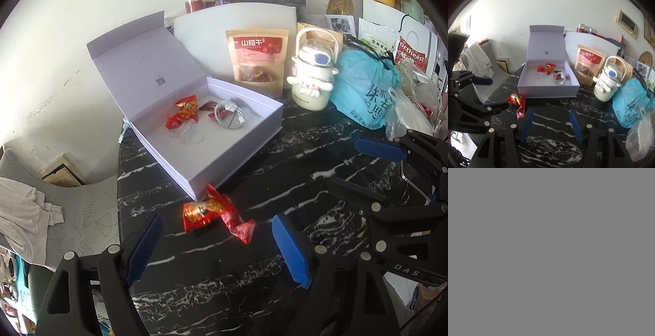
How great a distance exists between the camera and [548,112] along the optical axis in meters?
0.256

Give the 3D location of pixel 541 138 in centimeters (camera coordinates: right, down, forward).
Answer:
(-2.6, 13.5, 19.1)

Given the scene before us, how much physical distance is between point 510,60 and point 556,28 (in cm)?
68.9

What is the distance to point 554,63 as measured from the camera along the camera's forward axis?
436mm

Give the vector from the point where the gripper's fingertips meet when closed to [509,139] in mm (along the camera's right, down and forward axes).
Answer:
(-38, 8, -76)

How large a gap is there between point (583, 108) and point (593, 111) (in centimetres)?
4.9

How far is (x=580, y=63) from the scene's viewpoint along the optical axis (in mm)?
348

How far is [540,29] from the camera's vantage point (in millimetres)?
406

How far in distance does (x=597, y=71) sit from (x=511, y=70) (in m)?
0.982

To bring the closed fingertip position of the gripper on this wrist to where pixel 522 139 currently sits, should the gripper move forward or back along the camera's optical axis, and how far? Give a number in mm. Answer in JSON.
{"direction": "back", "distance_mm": 64}

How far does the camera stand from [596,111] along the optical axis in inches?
10.48

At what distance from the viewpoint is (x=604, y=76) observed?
0.813ft

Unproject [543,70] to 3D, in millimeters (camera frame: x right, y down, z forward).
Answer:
(-40, -98, 407)

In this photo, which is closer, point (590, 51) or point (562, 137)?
point (562, 137)

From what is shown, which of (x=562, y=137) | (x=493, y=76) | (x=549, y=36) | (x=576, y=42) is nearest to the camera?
(x=562, y=137)

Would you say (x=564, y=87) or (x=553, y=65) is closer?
(x=564, y=87)

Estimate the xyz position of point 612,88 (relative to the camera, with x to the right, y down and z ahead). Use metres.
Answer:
(0.224, -0.004, 0.225)

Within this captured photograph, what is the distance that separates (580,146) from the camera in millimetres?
174

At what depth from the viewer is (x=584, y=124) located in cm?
7.9

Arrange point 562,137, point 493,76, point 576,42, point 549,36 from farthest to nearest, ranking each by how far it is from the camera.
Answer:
point 493,76, point 549,36, point 576,42, point 562,137

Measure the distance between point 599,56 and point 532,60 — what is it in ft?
1.117

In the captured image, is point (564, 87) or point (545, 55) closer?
point (564, 87)

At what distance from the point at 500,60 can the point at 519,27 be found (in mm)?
549

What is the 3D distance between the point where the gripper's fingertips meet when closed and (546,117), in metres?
0.125

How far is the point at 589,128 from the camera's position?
0.226 ft

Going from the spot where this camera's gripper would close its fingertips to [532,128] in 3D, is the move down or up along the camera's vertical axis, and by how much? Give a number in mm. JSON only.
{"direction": "down", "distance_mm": 80}

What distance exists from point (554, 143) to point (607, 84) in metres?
0.264
